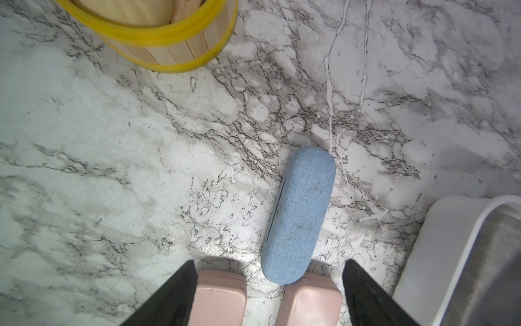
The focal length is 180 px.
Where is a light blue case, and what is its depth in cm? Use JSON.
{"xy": [308, 180], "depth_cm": 20.4}
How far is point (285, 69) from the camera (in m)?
0.227
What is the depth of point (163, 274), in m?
0.220
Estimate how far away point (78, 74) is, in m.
0.195
